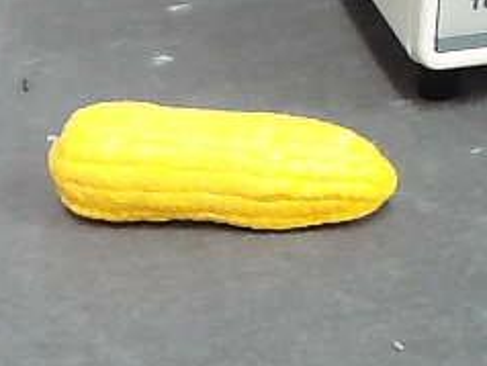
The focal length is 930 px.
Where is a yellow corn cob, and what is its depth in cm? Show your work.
Position in the image: (127, 160)
Opposite edges: (49, 158), (395, 174)
Size in pixels = sqrt((395 - 49)^2 + (174 - 158)^2) = 346 px
Real size: about 13.5 cm
Distance from the camera = focal length * real size / size in pixels = 930 * 13.5 / 346 = 36.3 cm
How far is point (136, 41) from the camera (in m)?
0.538
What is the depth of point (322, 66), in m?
0.485
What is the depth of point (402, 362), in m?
0.299
